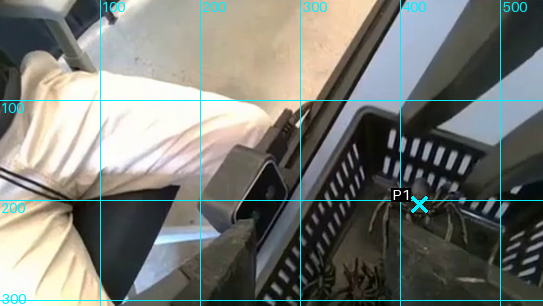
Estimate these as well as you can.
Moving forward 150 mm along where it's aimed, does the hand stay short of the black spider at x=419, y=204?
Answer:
no
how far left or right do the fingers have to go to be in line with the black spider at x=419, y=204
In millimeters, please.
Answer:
right 73 mm
